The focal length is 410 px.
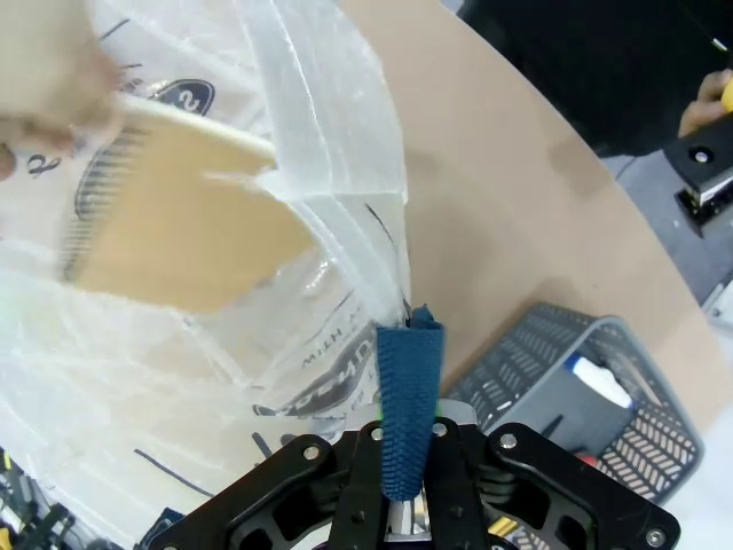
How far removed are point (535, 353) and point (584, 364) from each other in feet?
0.387

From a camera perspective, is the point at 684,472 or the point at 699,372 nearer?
the point at 684,472

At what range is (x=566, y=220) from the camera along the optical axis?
0.385 metres

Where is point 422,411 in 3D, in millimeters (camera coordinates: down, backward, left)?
(31, -98, -13)

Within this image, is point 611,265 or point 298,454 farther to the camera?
point 611,265

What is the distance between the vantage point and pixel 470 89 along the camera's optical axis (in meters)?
0.368

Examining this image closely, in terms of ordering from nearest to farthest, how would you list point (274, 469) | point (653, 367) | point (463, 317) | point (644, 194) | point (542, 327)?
point (274, 469) < point (653, 367) < point (542, 327) < point (463, 317) < point (644, 194)

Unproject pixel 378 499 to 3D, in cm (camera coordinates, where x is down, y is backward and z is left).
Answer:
(4.7, -8.2, -0.2)

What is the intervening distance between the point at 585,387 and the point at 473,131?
29.8 cm

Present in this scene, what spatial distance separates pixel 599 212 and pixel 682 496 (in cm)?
46.7

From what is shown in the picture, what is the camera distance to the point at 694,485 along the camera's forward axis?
1.430 feet

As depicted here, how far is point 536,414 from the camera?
1.345 ft

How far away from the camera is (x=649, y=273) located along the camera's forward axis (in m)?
0.393

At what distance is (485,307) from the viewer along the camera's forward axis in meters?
0.398

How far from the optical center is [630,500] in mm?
69

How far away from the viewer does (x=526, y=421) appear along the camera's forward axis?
16.22 inches

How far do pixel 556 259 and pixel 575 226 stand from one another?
41 millimetres

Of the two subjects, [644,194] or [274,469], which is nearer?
[274,469]

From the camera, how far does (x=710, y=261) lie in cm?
118.5

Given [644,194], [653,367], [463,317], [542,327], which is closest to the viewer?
[653,367]

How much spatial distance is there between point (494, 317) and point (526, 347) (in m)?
0.071

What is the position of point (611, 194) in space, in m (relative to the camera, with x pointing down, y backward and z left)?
(-0.095, -0.381, -0.258)

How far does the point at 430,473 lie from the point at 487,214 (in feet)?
1.090
